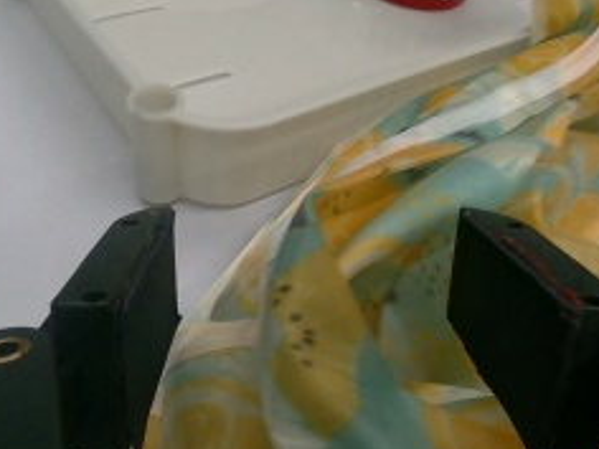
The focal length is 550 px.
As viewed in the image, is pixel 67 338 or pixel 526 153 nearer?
pixel 67 338

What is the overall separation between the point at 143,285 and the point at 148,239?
1.0 cm

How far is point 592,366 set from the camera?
6.9 centimetres

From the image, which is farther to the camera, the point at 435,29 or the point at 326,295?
the point at 435,29

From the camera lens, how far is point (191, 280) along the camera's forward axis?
163 mm

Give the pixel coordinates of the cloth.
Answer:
[384,333]

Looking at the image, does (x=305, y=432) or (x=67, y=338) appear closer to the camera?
(x=67, y=338)

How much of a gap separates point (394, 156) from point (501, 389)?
0.063m

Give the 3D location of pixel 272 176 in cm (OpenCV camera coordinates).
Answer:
(-0.9, -1.6, 18.2)

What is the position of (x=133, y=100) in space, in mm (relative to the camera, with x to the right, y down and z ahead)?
(-48, -36, 155)

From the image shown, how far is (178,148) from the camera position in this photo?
0.530ft

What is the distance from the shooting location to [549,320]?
0.073 metres

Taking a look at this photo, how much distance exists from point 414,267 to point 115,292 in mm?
67

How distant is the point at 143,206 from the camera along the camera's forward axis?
180 mm

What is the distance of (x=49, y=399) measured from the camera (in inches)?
2.18

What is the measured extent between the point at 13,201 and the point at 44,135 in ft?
0.111

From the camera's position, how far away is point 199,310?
0.474ft

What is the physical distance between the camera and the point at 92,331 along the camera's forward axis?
0.220 feet
